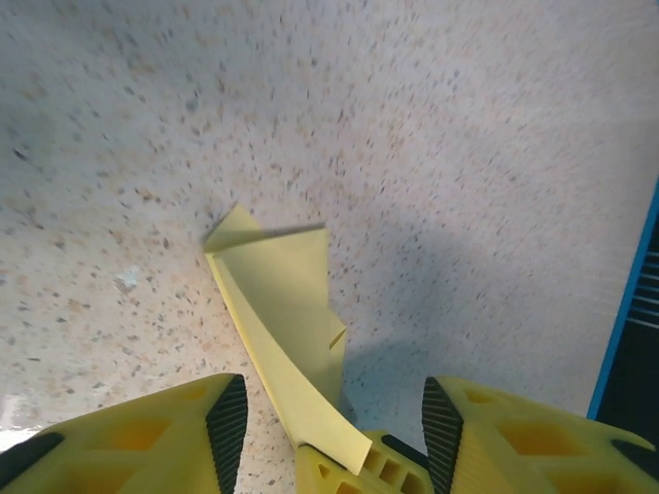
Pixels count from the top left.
- Distance from pixel (456, 437) to pixel (585, 465), in centimetres?
- 2.2 centimeters
- Distance of pixel (41, 395) relative to pixel (351, 308), in centimetres?
- 14.5 centimeters
- please estimate depth for pixel (392, 98)
(in centimetres)
- 21.9 centimeters
- At what distance from the camera does pixel (456, 437) appear, in centimetres?
- 7.5 centimeters
- Distance, pixel (73, 237) to pixel (392, 98), in centimetres?
- 16.7 centimeters
- What's the difference between how far pixel (73, 237) is and how far pixel (585, 465) is from the camera, in centimetres?
- 8.0 centimeters
- Between pixel (39, 140) and pixel (351, 308), what's closest to the camera?
- pixel (39, 140)
